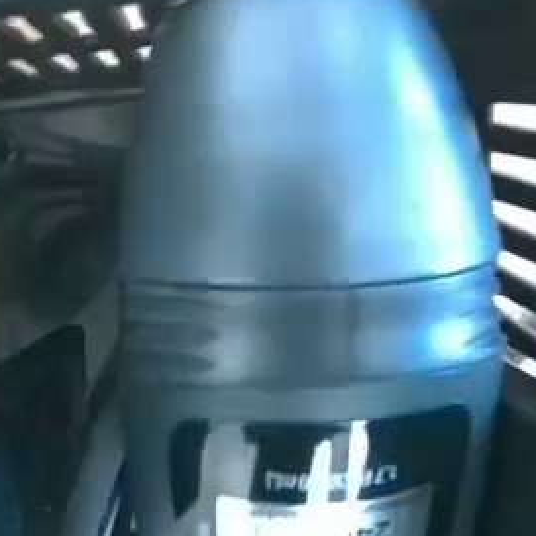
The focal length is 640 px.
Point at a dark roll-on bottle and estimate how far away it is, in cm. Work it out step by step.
Pixel: (313, 346)
Edge pixels: (124, 285), (493, 285)
Size in pixels = 493 - 124 = 369 px
Actual size: about 4.2 cm
Depth = focal length * actual size / size in pixels = 640 * 4.2 / 369 = 7.3 cm
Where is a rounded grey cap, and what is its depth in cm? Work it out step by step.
Pixel: (307, 179)
Edge pixels: (136, 133), (474, 133)
Size in pixels = 474 - 136 = 338 px
Actual size: about 3.9 cm
Depth = focal length * actual size / size in pixels = 640 * 3.9 / 338 = 7.4 cm
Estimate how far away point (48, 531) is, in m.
0.08
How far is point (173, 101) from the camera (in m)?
0.07
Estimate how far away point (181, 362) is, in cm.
7.0
